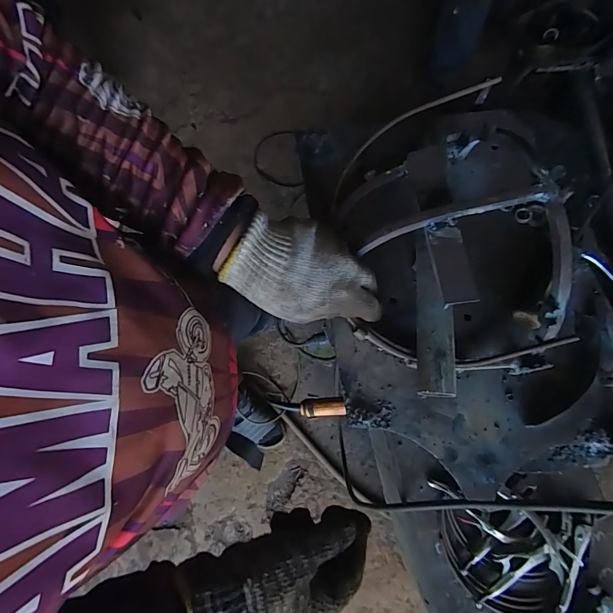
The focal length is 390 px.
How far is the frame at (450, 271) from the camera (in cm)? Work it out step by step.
Edges: (359, 252), (572, 252)
Real size ≈ 19.1 cm
Size in pixels = 572 − 359 = 213 px
Distance = focal length × real size ÷ size in pixels = 390 × 19.1 ÷ 213 = 35.0 cm
